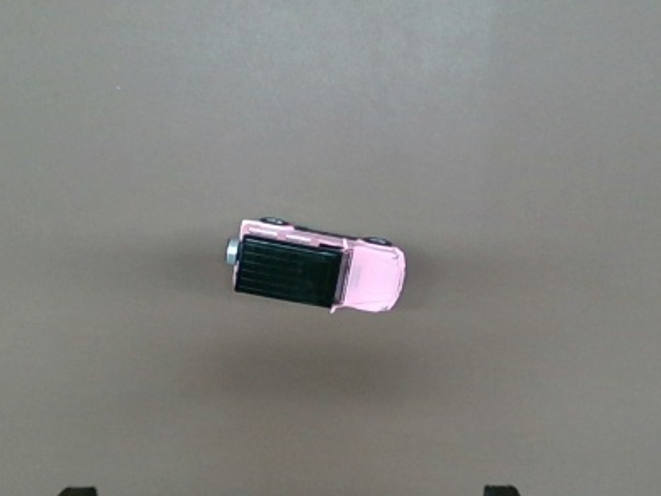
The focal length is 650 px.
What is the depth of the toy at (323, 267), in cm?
47.0
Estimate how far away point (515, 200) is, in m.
0.505
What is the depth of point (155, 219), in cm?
50.6
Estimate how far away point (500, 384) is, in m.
0.533
